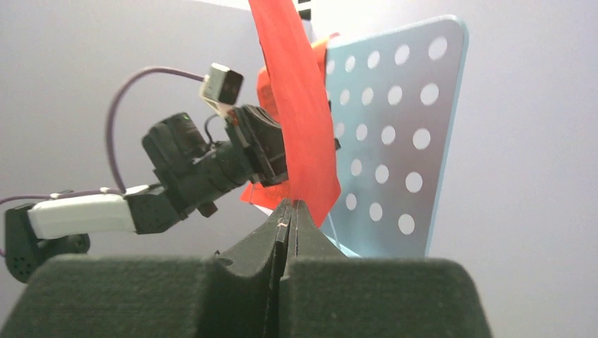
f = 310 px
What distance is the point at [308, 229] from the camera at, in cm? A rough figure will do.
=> 10 cm
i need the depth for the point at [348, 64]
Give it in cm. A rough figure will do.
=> 40 cm
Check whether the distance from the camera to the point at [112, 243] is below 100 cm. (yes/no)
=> Yes
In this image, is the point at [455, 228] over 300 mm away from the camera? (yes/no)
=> Yes
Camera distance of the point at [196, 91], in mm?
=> 892 mm
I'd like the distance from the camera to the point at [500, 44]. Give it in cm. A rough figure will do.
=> 59 cm
